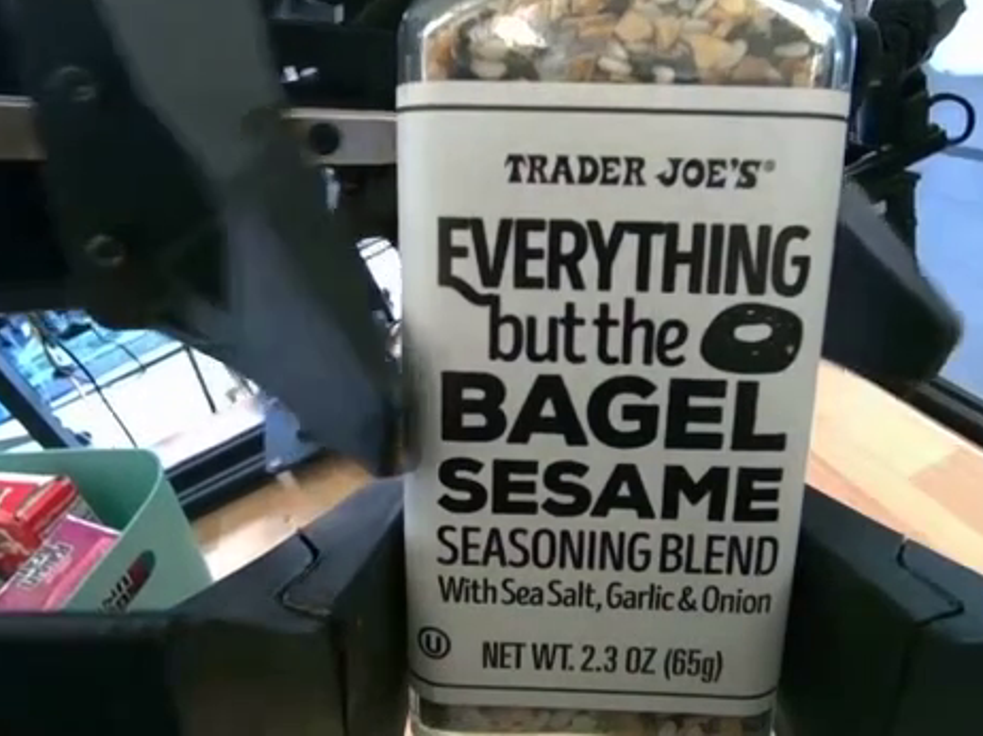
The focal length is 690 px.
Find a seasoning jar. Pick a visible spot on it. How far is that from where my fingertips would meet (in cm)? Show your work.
Where the fingertips would meet: pixel (574, 480), depth ≈ 11.0 cm
Seasoning jar: pixel (624, 96), depth ≈ 6.4 cm
Forward = object depth - fingertip depth = 6.4 - 11.0 = -4.6 cm
Right of the fingertips ≈ 0.1 cm
Down from the fingertips ≈ -4.4 cm
Distance = √(forward² + right² + down²) = √((-4.6)² + 0.1² + (-4.4)²) = 6.4 cm
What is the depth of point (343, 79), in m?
0.127
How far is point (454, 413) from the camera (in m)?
0.070
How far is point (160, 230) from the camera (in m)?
0.103
